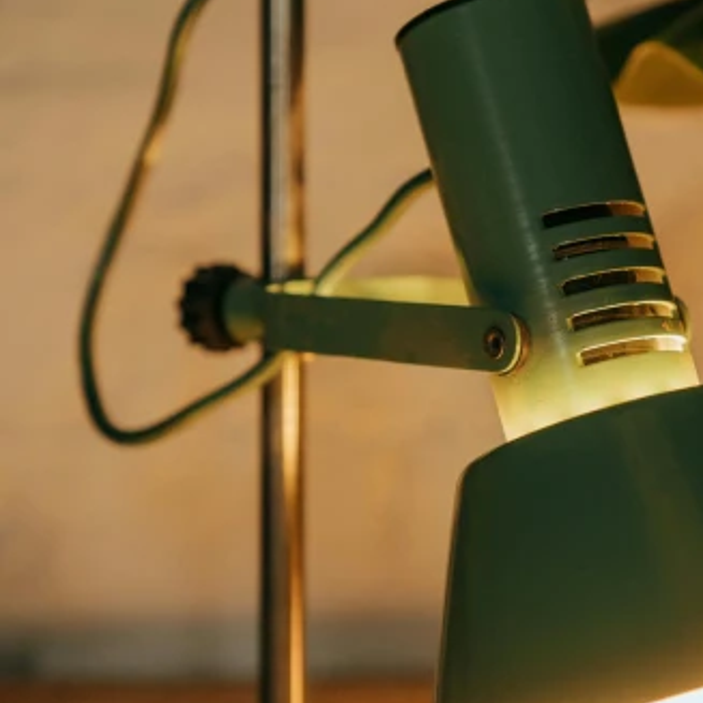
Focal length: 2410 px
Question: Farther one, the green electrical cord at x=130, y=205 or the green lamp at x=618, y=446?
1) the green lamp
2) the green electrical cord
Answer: 2)

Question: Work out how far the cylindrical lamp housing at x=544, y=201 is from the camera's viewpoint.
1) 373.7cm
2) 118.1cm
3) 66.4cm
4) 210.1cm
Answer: 3)

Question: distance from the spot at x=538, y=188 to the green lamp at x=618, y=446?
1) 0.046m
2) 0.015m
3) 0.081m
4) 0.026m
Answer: 3)

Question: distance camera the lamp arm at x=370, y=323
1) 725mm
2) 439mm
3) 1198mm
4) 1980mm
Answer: 1)

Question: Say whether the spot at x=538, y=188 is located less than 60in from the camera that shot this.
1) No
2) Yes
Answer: 2)

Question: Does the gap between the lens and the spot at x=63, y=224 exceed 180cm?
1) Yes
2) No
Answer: 2)

